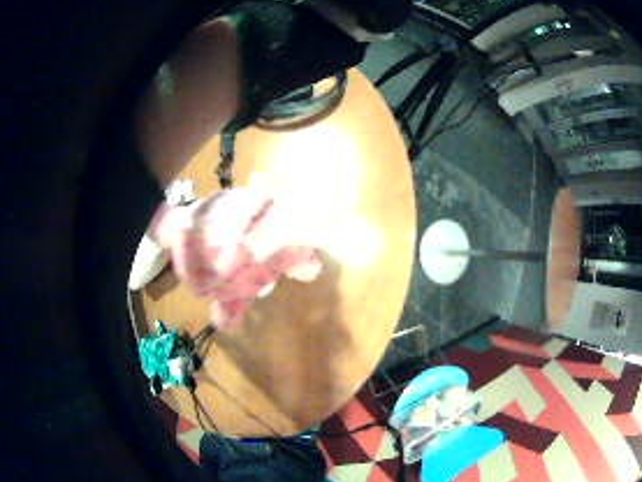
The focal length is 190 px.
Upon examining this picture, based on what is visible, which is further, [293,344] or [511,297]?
[511,297]

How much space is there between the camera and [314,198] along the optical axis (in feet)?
0.83

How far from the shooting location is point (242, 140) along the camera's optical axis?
9.71 inches

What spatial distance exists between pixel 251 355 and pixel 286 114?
1.089 feet

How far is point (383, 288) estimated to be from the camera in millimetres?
258

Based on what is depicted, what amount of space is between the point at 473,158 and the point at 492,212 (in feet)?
2.02

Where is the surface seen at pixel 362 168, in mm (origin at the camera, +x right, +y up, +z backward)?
(54, 104, -256)

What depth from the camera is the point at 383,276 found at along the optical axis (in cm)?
25.8

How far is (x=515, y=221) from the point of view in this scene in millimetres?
1332

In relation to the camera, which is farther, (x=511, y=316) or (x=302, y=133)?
(x=511, y=316)

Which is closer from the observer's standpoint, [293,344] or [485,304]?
[293,344]

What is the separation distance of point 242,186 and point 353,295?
8.45 inches

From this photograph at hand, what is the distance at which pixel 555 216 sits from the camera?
0.958ft

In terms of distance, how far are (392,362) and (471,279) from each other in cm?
109.2

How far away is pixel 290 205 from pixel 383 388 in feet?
5.02

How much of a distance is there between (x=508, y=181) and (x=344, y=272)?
2.51m

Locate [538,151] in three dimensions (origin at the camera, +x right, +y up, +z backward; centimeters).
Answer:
(340.6, 168.7, -139.5)

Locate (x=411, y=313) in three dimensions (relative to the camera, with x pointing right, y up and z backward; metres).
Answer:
(0.694, -0.601, -1.332)

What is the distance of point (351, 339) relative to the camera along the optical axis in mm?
255

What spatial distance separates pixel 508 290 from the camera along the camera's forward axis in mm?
1353

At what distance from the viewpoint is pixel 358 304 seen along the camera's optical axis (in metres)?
0.26
